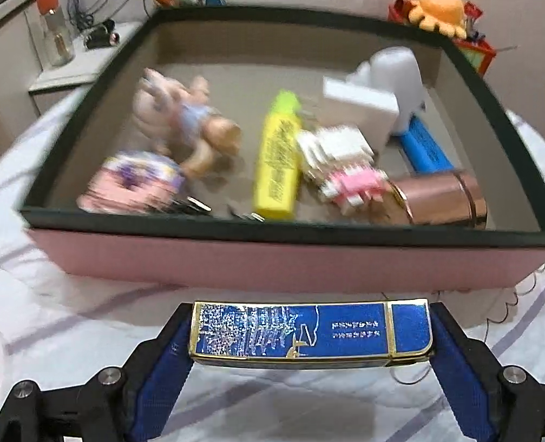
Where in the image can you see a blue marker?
(425, 148)

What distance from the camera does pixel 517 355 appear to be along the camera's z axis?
0.470 ft

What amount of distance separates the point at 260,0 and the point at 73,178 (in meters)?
1.037

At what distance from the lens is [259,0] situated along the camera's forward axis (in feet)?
3.053

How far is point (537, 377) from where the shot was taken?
0.133 metres

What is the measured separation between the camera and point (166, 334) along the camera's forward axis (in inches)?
3.67

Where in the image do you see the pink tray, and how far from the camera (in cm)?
(294, 260), 14.4 cm

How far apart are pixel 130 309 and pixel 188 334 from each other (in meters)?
0.074

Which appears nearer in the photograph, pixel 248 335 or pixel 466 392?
pixel 466 392

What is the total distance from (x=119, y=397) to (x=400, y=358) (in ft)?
0.266

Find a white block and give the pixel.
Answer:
(360,106)

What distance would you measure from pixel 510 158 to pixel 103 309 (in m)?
0.264

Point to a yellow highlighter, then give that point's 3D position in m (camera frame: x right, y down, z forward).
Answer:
[278, 157], at (0.003, -0.039, 0.200)

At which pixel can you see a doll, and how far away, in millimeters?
[187, 116], 186 millimeters

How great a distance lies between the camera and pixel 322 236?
0.130 metres

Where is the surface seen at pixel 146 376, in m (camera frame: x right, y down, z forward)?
(-0.033, 0.040, 0.075)

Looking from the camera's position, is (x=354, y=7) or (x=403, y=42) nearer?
(x=403, y=42)

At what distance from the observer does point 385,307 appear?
0.100 metres

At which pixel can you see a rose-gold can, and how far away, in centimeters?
(441, 198), 14.8 centimeters

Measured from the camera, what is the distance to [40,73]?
0.815 m

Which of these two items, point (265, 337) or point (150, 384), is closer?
point (150, 384)

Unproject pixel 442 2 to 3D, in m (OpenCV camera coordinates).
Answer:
(0.477, -0.644, 0.723)

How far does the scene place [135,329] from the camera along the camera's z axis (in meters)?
0.153
